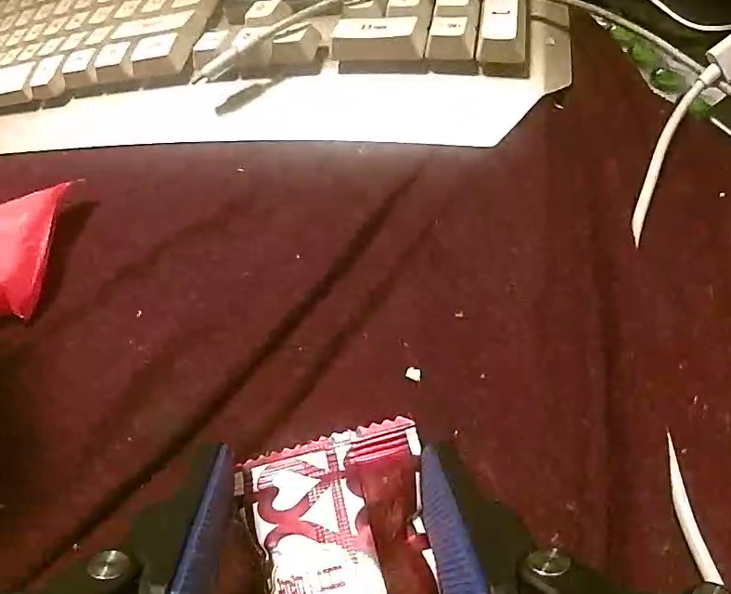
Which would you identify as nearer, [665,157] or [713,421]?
[713,421]

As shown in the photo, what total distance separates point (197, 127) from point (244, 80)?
29mm

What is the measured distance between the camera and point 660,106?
17.5 centimetres

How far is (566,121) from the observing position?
182 mm

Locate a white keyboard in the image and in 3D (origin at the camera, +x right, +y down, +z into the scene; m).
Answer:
(233, 41), at (-0.053, -0.105, 0.214)

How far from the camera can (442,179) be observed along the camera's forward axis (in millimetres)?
179

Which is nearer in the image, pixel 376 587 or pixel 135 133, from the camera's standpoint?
pixel 376 587

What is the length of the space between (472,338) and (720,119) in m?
0.116

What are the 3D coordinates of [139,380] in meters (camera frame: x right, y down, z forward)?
(-0.065, 0.024, 0.156)

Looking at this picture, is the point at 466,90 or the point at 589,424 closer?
the point at 589,424

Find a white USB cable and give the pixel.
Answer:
(707, 77)

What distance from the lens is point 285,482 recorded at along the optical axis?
11.9cm

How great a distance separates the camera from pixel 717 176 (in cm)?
15.3

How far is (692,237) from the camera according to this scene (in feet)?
0.477

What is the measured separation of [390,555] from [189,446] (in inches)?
2.44

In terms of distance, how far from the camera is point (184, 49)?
228 millimetres

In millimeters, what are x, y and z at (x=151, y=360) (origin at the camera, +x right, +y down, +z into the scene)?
(-63, 19, 159)

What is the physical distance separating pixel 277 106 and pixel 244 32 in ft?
0.130

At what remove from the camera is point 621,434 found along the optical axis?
122mm
